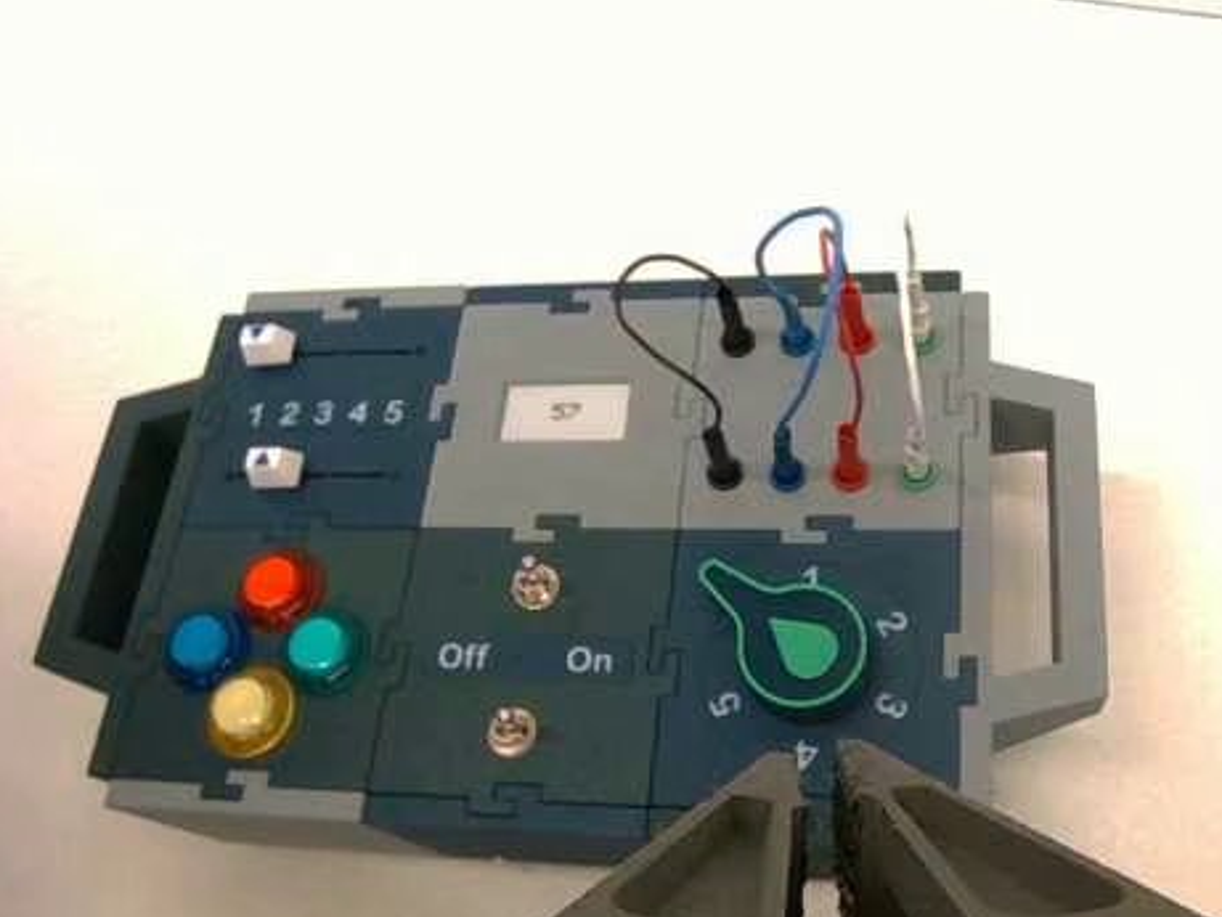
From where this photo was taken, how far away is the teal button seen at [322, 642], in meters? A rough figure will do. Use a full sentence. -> Measured from the camera, the teal button seen at [322, 642] is 0.40 m away.
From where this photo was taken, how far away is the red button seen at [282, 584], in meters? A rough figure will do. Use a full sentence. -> Measured from the camera, the red button seen at [282, 584] is 0.41 m away.
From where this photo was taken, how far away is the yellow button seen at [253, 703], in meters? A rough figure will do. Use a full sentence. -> Measured from the camera, the yellow button seen at [253, 703] is 0.40 m away.
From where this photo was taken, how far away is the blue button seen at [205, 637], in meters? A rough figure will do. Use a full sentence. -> Measured from the camera, the blue button seen at [205, 637] is 0.41 m away.
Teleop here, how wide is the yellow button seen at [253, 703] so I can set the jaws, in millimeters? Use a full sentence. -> The real width of the yellow button seen at [253, 703] is roughly 30 mm.
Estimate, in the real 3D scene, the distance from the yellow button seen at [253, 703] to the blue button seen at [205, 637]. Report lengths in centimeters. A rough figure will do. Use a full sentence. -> The yellow button seen at [253, 703] and the blue button seen at [205, 637] are 4 cm apart.
